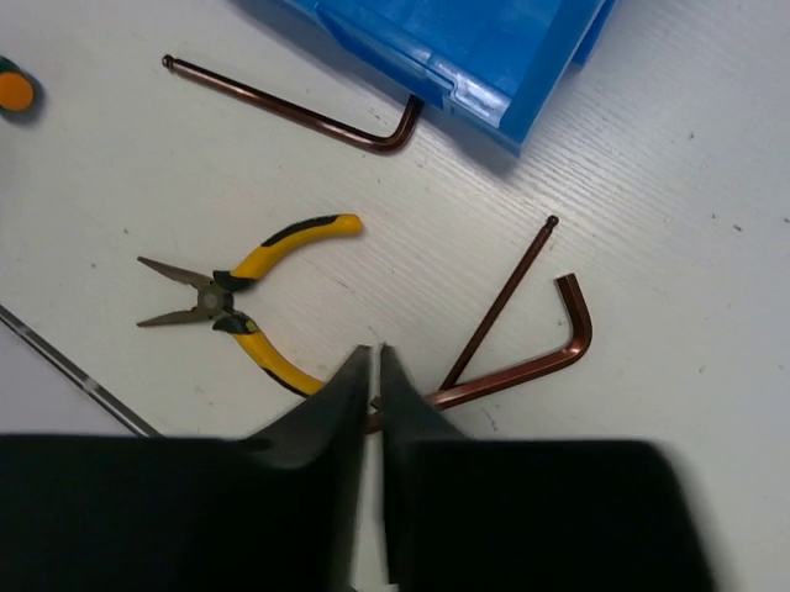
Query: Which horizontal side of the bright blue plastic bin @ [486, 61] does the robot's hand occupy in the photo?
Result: left
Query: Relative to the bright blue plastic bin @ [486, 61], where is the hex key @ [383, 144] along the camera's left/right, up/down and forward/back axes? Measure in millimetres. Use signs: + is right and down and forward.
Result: -55, 40, 15
